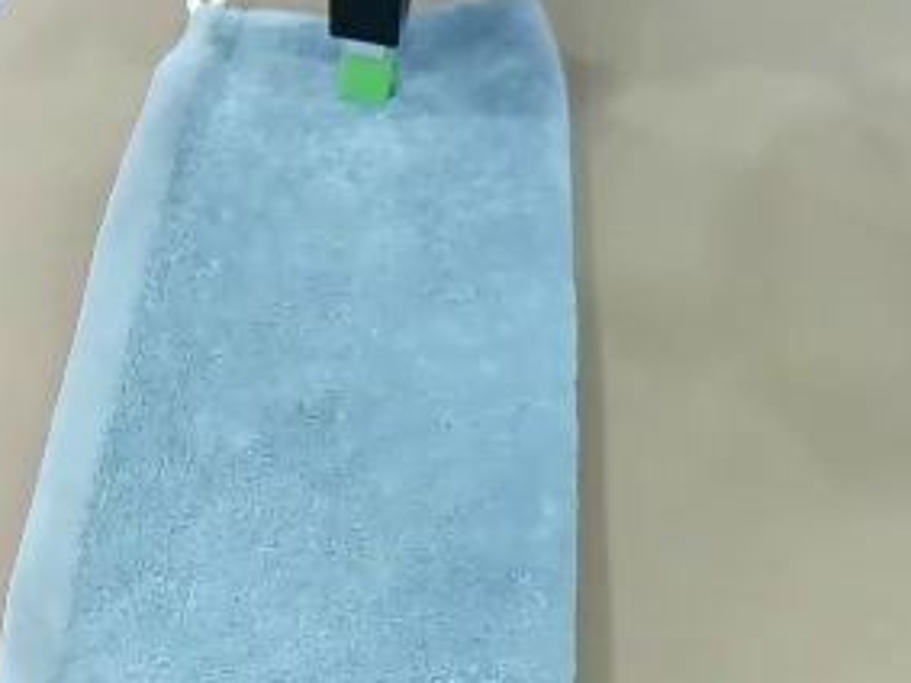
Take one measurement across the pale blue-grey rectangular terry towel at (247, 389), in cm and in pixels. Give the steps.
Real span ≈ 18.0 cm
Edge pixels: (62, 389), (574, 389)
Apparent span = 574 − 62 = 512 px
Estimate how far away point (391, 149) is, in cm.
45.9
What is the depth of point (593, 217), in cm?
44.3
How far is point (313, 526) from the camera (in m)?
0.368
